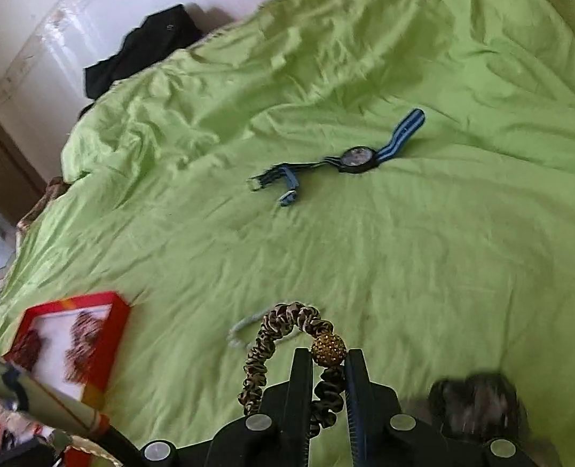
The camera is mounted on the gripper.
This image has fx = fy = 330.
Find the distance between the surface at (478, 120) and the camera. In millimeters, please. -> About 294 mm from the camera.
What is the depth value of the surface at (567, 191) in millimeters? -> About 208 mm.
Which sits in front relative to the camera, the surface at (174, 414) or the surface at (412, 130)? -> The surface at (174, 414), by the look of it.
How long would a straight line from the surface at (567, 191) to the surface at (499, 343) be in millimeters? -> About 161 mm.
What's the range from the camera to the surface at (499, 343) in millimeters? -> Maybe 167 mm.
